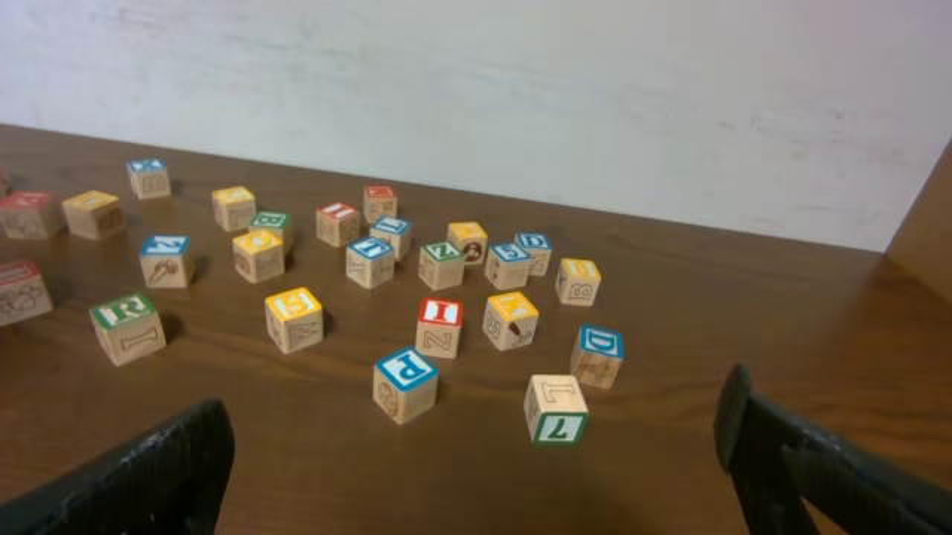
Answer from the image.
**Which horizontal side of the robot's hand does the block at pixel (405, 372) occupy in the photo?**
left

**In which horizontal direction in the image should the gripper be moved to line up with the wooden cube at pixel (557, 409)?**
right

